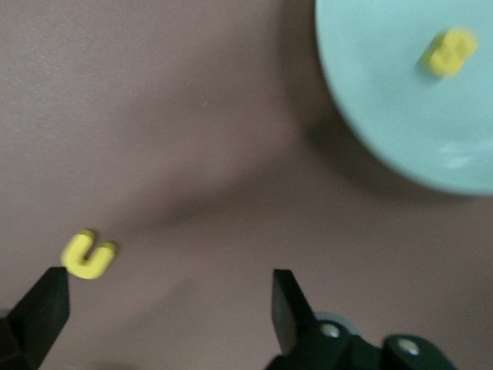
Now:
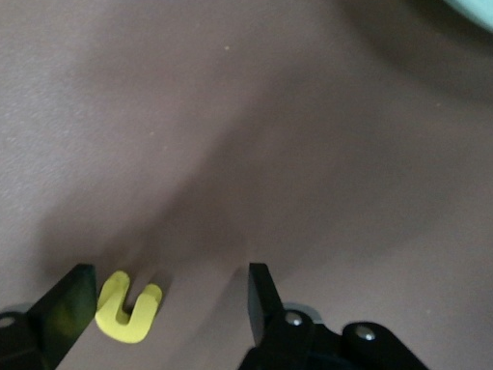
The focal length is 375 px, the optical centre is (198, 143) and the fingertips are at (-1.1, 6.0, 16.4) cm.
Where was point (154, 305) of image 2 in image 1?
[110, 257]
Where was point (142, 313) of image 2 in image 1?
[98, 260]
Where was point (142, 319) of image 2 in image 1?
[98, 264]
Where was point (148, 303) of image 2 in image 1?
[104, 254]
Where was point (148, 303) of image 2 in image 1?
[104, 254]
